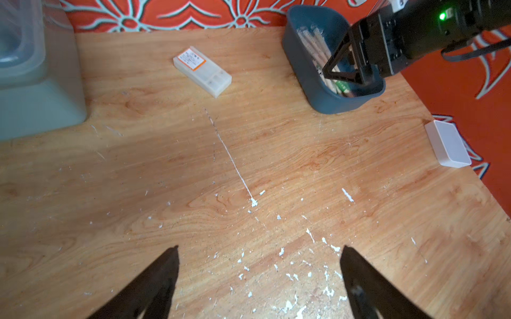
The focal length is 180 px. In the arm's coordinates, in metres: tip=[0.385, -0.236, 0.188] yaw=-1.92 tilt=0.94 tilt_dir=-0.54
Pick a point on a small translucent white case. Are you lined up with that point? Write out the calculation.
Small translucent white case: at (202, 70)
Going straight down, the gripper lands at: (227, 250)
Error right in the image ≈ -0.066 m
Error up in the image ≈ 0.271 m
Image right, in the arm's axes = (cos(yaw), sin(yaw)) = (cos(-1.92), sin(-1.92)) = (-0.342, -0.940)
Image up, in the arm's axes = (-sin(yaw), cos(yaw)) = (0.940, -0.342)
Move = error right × image right + error up × image up = -0.066 × (-0.342, -0.940) + 0.271 × (0.940, -0.342) = (0.277, -0.031) m
Target = tip + move = (0.385, -0.236) + (0.277, -0.031) = (0.662, -0.267) m
Length of the move = √(0.277² + (-0.031)²) = 0.279 m
Lined up (within 0.02 m)? 0.279 ≥ 0.02, so no
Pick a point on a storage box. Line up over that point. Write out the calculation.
Storage box: at (332, 102)
Going straight down, the gripper lands at: (227, 250)
Error right in the image ≈ 0.174 m
Error up in the image ≈ 0.232 m
Image right, in the arm's axes = (cos(yaw), sin(yaw)) = (cos(-1.92), sin(-1.92)) = (-0.342, -0.940)
Image up, in the arm's axes = (-sin(yaw), cos(yaw)) = (0.940, -0.342)
Move = error right × image right + error up × image up = 0.174 × (-0.342, -0.940) + 0.232 × (0.940, -0.342) = (0.159, -0.243) m
Target = tip + move = (0.385, -0.236) + (0.159, -0.243) = (0.544, -0.479) m
Length of the move = √(0.159² + (-0.243)²) = 0.290 m
Already lined up (within 0.02 m)? 0.290 ≥ 0.02, so no
